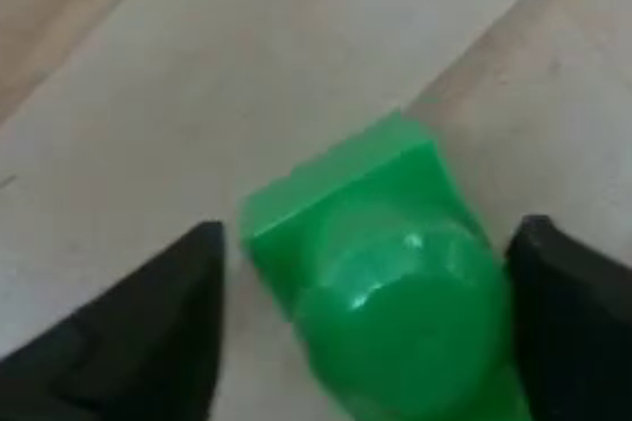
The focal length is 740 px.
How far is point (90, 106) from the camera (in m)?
0.12
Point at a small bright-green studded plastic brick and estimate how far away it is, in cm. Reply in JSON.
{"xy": [395, 305], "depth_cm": 8.7}
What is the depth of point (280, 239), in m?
0.10
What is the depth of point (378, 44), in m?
0.12
